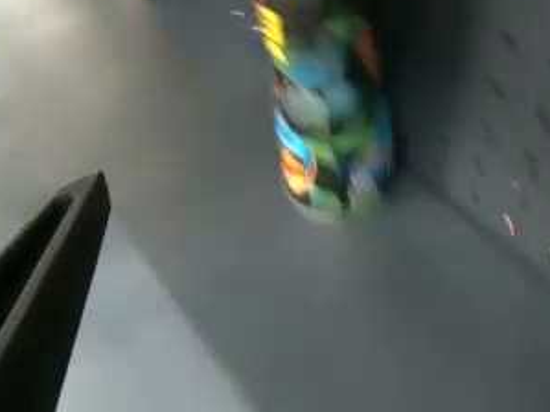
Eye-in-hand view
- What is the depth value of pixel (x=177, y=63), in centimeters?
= 46.4
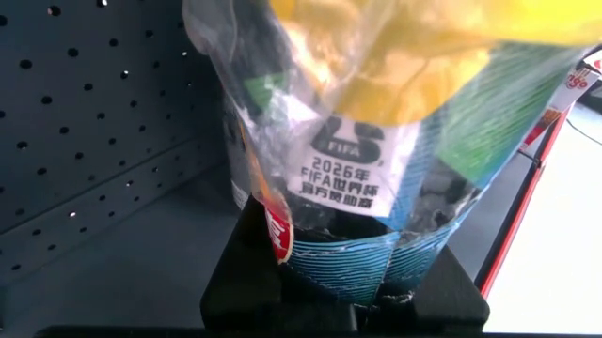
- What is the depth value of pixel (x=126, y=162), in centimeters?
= 26.5
